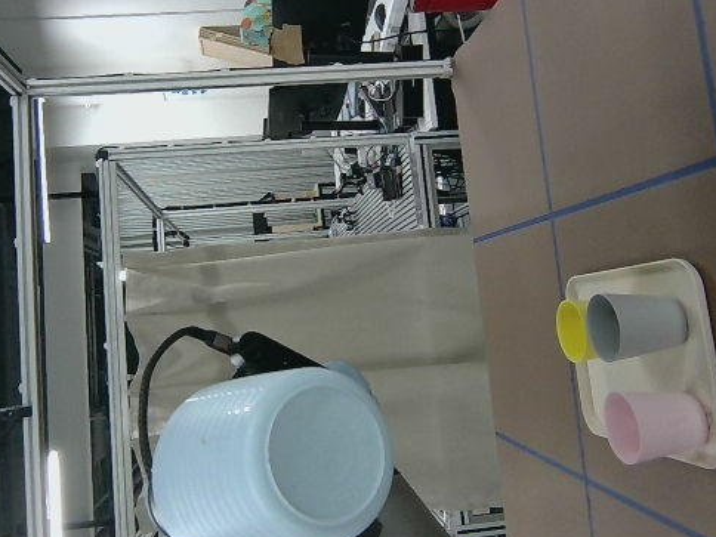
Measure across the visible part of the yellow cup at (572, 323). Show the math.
Physical size ~ 7.3 cm
Endpoints: (568, 301), (580, 361)
Size in pixels = sqrt((580 - 568)**2 + (361 - 301)**2) = 61 px
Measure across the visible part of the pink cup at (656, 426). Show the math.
Physical size ~ 6.6 cm
Endpoints: (656, 392), (656, 457)
Size in pixels = 457 - 392 = 65 px
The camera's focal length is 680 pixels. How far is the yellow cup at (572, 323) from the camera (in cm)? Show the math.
Distance = focal length * physical size / size in pixels = 680 * 7.3 / 61 = 81.4 cm
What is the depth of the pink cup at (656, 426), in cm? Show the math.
Distance = focal length * physical size / size in pixels = 680 * 6.6 / 65 = 69.0 cm
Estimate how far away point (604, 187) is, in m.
0.896
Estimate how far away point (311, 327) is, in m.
1.976
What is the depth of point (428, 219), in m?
2.081
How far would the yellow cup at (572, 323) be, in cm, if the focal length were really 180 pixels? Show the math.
Distance = focal length * physical size / size in pixels = 180 * 7.3 / 61 = 21.5 cm
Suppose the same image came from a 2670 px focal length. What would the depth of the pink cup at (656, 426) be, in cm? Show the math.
Distance = focal length * physical size / size in pixels = 2670 * 6.6 / 65 = 271.1 cm
